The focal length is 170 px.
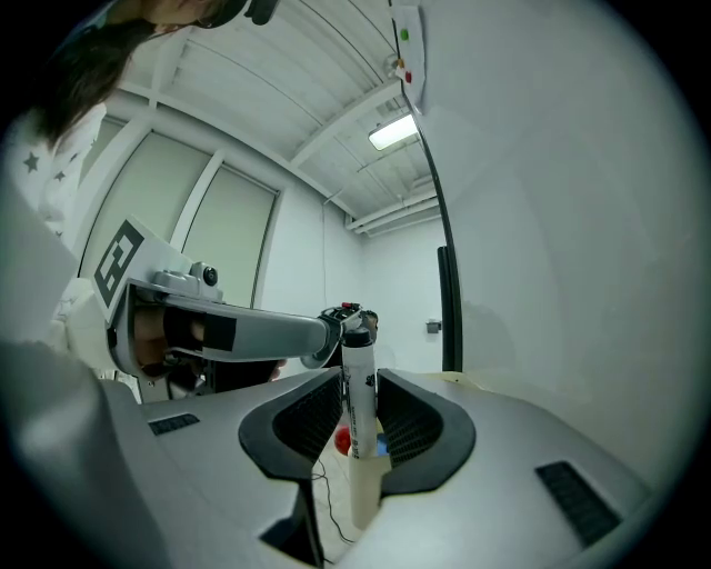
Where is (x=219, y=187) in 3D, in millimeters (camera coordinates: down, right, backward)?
(-1007, -1422, -1303)

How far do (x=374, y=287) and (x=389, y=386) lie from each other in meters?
2.519

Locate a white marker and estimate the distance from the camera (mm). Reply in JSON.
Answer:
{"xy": [356, 356], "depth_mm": 91}

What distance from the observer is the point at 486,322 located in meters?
0.125

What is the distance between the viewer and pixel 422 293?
6.997 ft

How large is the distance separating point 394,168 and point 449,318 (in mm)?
2267

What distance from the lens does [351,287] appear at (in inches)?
98.63

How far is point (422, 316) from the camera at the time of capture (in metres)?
2.070

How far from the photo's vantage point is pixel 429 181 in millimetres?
1881

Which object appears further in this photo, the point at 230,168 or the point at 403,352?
the point at 403,352

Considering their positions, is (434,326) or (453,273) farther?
(434,326)

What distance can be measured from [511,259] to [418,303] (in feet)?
7.176

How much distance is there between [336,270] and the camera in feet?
7.516

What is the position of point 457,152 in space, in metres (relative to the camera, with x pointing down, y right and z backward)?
(-0.147, 0.112, -0.142)

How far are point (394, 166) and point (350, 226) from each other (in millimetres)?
1090

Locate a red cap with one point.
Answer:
[341, 442]

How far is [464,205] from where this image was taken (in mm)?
152

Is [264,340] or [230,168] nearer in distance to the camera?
[264,340]

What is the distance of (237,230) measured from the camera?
1.464m
